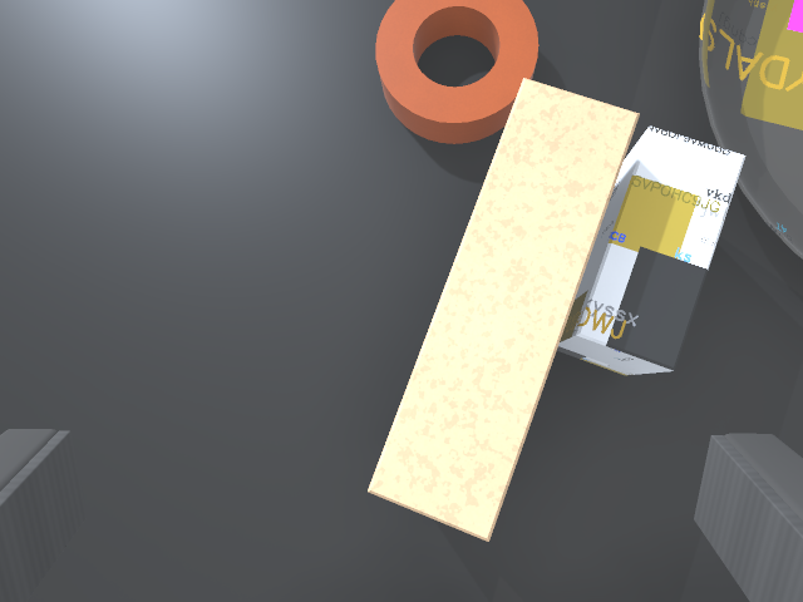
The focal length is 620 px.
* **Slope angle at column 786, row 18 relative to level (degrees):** 0 deg
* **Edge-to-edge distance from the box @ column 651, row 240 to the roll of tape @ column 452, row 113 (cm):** 4.4 cm
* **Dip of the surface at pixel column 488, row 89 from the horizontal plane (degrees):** 0 deg
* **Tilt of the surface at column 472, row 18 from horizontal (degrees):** 90 deg
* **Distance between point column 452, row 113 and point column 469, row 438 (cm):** 12.3 cm
